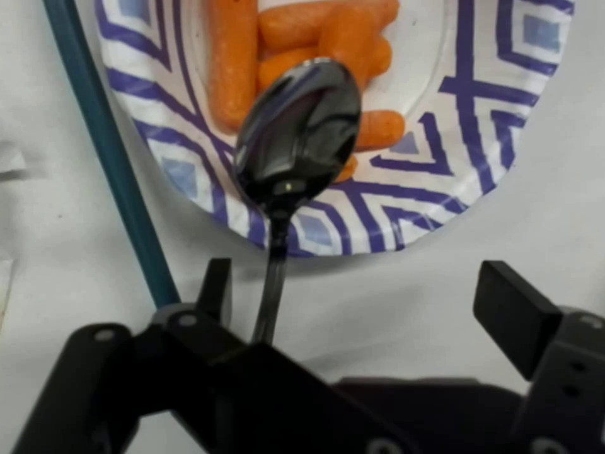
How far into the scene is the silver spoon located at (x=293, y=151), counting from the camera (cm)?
Estimated at 12.9 cm.
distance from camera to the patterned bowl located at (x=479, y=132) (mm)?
About 171 mm.
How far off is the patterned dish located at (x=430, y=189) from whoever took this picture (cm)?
Roughly 17.2 cm.
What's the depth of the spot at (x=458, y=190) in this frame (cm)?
16.9 cm.
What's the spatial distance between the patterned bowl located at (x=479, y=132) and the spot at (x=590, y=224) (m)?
I'd say 0.115 m.
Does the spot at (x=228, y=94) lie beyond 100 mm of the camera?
Yes
